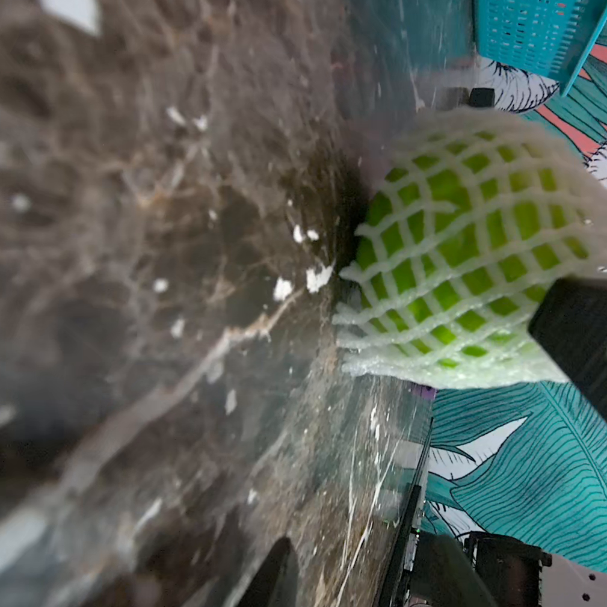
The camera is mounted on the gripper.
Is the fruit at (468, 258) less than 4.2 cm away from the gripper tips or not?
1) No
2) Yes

1

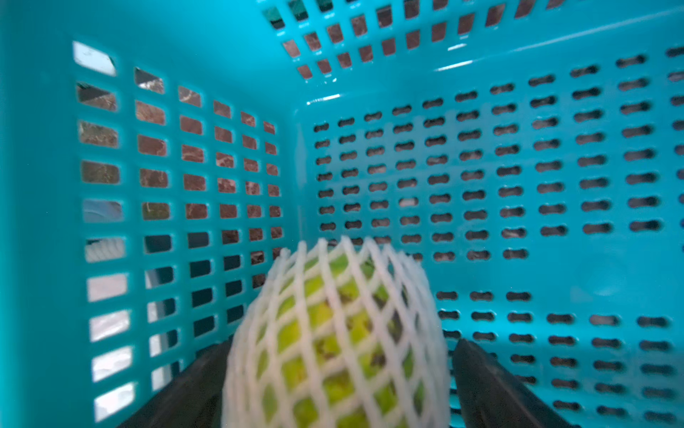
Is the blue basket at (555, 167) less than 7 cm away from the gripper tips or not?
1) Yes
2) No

2

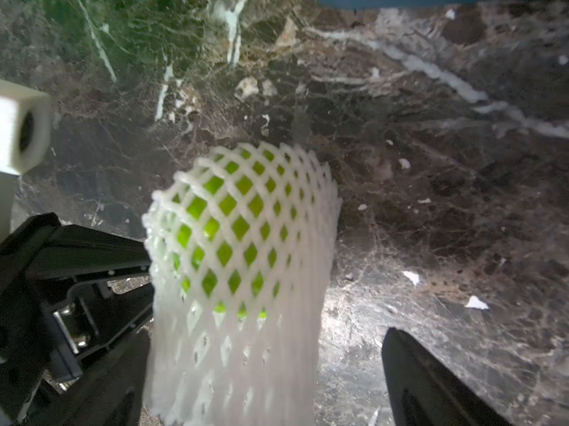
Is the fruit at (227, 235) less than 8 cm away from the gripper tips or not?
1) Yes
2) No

1

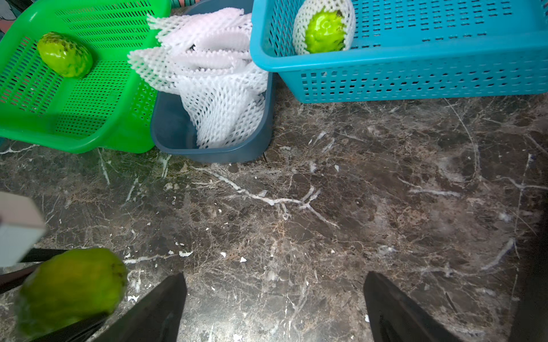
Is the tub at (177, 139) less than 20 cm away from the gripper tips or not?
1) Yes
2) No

2

